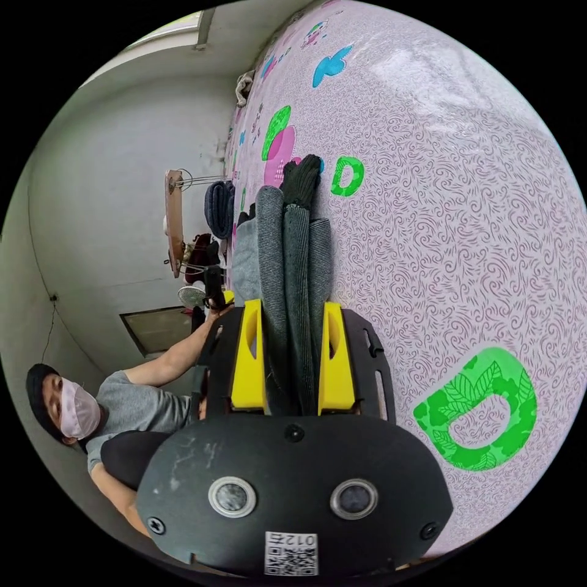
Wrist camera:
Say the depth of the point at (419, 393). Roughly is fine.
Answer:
8 cm
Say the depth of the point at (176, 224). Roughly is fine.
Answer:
82 cm
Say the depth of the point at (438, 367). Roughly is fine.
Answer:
7 cm
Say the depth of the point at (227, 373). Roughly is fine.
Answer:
7 cm
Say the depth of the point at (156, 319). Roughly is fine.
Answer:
170 cm
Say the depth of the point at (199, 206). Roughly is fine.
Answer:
116 cm
